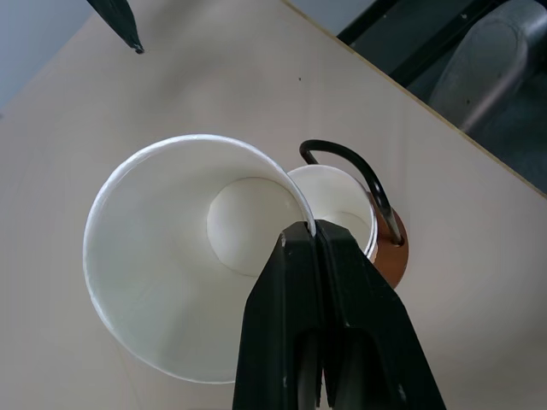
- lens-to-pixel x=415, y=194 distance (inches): 11
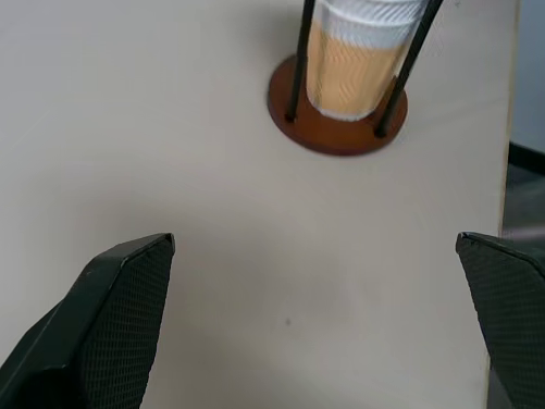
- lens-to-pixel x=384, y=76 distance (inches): 11
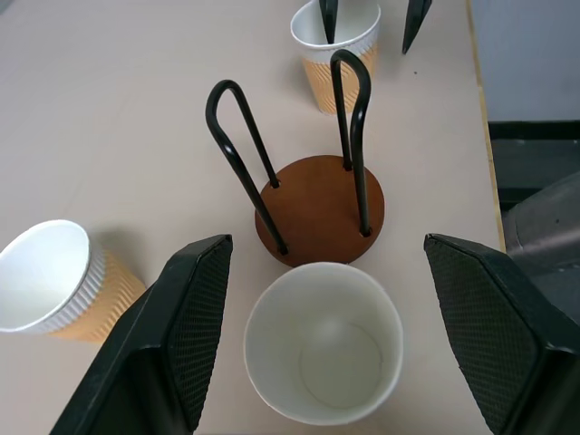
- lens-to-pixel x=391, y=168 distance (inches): 12
